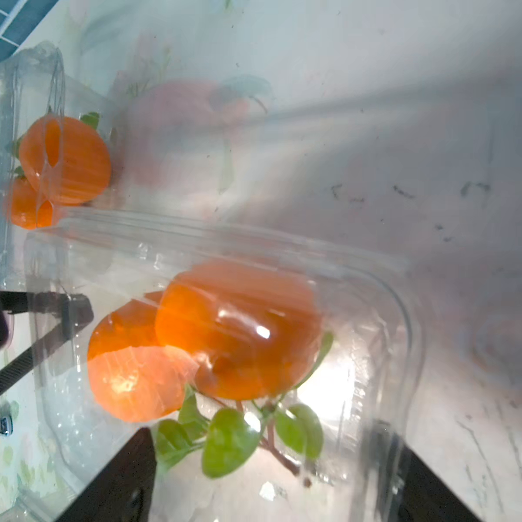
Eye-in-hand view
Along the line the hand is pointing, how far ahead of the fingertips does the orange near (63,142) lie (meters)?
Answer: 0.180 meters
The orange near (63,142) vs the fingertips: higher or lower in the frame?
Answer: Higher
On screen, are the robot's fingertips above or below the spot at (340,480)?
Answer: Above
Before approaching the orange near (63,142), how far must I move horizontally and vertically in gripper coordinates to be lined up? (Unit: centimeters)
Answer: Left: 15.0 centimeters, up: 6.9 centimeters
